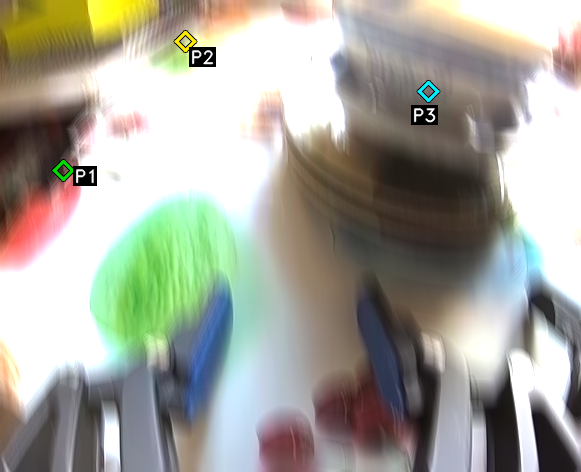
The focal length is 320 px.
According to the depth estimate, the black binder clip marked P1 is 174 mm from the camera.
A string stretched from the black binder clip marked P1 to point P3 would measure 223 mm.
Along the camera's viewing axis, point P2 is 291 mm out.
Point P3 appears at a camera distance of 102 mm.
